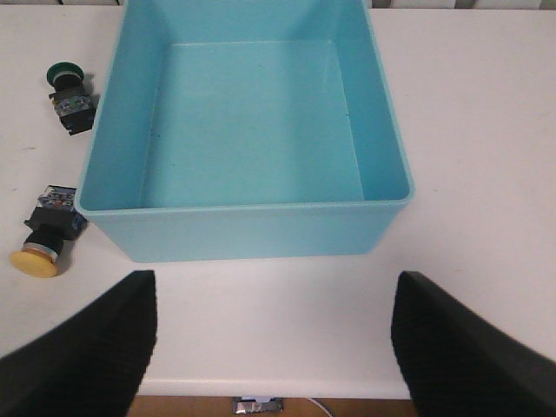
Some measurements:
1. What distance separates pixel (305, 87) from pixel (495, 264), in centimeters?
~27.5 centimeters.
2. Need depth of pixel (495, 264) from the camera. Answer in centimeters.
~39.4 centimeters.
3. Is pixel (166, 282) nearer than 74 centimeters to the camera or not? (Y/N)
Y.
